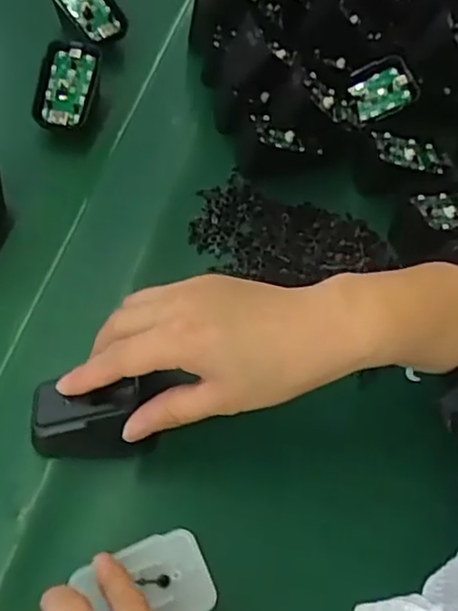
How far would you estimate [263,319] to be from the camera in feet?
0.975

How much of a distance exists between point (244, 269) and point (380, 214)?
108 millimetres

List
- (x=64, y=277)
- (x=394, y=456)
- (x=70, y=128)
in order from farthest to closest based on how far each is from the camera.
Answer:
(x=70, y=128), (x=64, y=277), (x=394, y=456)

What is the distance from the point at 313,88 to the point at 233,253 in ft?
0.419

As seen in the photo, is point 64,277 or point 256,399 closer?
point 256,399

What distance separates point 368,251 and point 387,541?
7.63 inches

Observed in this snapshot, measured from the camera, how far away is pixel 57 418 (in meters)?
0.332

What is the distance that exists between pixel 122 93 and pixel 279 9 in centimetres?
14.0

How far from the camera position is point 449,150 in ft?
1.590

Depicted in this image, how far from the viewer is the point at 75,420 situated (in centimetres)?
33.0

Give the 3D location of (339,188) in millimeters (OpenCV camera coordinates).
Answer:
(79, -83, 467)

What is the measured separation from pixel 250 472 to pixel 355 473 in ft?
0.201

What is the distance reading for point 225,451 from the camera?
1.208 ft

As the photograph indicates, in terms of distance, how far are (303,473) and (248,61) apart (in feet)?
0.925

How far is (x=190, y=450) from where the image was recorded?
0.367 metres

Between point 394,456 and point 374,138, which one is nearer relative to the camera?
point 394,456

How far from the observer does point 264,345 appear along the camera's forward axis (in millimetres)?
294

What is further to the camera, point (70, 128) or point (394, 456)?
point (70, 128)

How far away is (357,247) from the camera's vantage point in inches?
17.57

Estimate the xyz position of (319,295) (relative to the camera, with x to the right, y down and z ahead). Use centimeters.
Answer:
(4.4, -0.4, 31.3)

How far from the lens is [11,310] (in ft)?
1.356

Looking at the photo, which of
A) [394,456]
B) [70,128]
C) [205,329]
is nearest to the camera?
[205,329]

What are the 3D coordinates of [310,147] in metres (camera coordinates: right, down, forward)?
(0.059, -0.115, 0.476)
